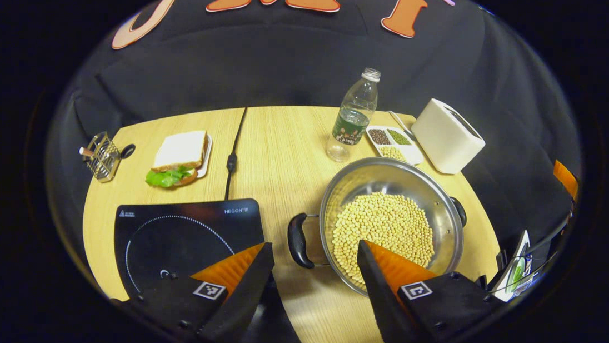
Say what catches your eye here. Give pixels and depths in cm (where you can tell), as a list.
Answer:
- black induction cooktop (179,232): 18.7 cm
- plate (205,164): 31.1 cm
- white toaster (446,135): 34.7 cm
- water bottle (353,115)
- small wire rack (100,154)

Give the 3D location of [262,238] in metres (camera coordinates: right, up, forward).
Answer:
(-0.054, -0.097, 0.207)

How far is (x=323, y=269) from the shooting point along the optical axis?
8.82 inches

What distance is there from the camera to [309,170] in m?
0.352

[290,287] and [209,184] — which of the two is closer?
[290,287]

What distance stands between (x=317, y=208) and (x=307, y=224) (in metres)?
0.039

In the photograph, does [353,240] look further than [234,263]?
Yes

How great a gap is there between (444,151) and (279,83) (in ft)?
1.795

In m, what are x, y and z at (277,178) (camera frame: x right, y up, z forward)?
(-0.050, -0.015, 0.328)

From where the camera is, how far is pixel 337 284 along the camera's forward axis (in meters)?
0.208

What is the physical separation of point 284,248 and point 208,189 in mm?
178

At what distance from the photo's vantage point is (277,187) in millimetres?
315

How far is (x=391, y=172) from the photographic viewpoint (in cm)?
30.3

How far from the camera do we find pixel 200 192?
28.0 centimetres

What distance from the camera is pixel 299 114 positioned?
49.5 centimetres

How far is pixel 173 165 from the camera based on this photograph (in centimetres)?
26.5

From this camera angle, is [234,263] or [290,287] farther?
[290,287]

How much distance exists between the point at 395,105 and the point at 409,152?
42.3cm
